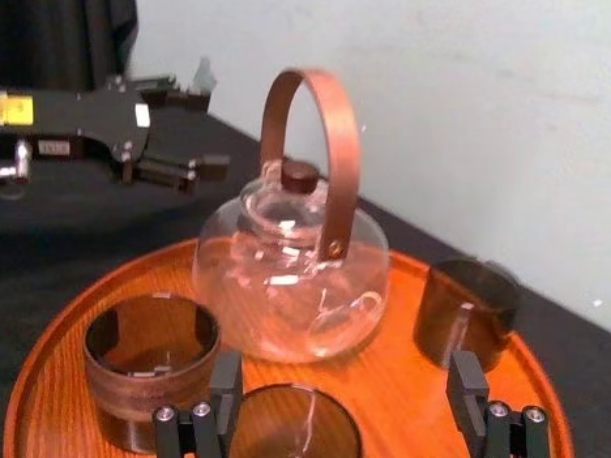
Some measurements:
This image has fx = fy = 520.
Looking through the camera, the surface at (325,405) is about 10 in away.
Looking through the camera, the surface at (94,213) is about 20 in away.
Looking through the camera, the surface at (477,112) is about 19 in away.
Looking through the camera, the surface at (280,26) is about 26 in away.
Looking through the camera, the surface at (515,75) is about 17 in away.
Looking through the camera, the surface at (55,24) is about 35 in away.
